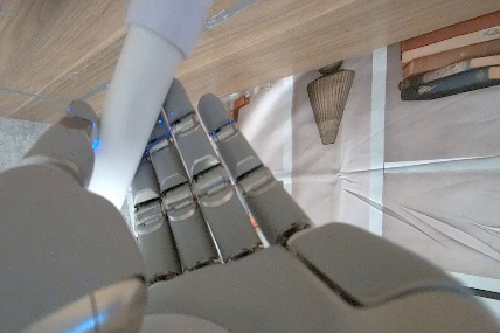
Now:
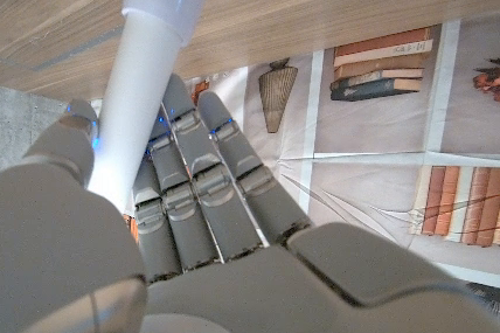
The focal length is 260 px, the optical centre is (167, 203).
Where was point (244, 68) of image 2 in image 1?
[289, 77]
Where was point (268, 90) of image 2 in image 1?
[319, 98]
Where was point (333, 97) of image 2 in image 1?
[404, 97]
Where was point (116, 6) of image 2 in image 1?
hidden
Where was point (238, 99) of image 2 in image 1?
[284, 111]
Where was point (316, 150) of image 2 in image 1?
[386, 159]
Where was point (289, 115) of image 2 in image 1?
[348, 122]
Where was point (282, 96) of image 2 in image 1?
[337, 102]
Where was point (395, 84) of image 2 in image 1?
[491, 73]
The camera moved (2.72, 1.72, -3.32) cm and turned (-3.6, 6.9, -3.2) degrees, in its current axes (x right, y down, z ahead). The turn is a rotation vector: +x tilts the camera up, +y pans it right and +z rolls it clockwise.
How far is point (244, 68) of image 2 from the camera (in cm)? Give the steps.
In image 1: (289, 77)
Lens distortion: small, but non-square pixels can throw off triangulation
Depth ≈ 57.8 cm
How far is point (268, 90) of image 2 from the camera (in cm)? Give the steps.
In image 1: (319, 98)
Lens distortion: small, but non-square pixels can throw off triangulation
Depth ≈ 54.6 cm
